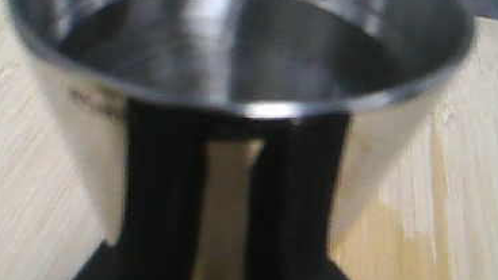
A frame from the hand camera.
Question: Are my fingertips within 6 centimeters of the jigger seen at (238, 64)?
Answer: Yes

